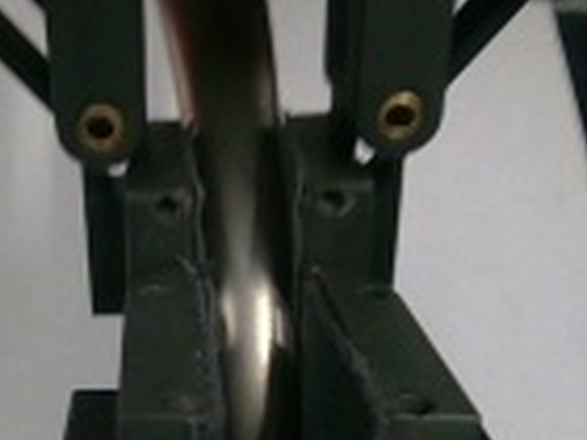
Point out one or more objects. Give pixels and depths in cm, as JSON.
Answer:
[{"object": "slim dark utensil handle", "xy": [253, 203], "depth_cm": 10.3}]

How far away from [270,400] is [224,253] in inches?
0.67

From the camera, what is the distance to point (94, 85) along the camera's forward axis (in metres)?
0.099

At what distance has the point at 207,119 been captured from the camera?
0.348 ft

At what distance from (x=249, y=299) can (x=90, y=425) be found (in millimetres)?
25

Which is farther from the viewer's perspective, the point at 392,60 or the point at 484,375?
the point at 484,375

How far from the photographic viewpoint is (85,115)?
9.7 centimetres

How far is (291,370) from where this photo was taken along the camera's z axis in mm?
98

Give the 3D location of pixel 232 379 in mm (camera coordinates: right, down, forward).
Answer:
(-7, 17, 95)

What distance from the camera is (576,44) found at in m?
0.355

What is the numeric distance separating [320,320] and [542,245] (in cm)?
12.2

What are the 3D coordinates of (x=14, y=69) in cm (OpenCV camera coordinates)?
(-3.0, -1.6, 9.6)

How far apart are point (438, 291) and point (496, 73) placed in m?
0.059

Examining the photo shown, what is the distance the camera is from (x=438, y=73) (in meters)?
0.103

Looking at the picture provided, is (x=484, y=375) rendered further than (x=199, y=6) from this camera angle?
Yes

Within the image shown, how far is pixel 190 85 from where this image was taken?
4.27 inches

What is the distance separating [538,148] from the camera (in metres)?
0.213

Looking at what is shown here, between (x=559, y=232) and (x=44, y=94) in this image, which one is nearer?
(x=44, y=94)
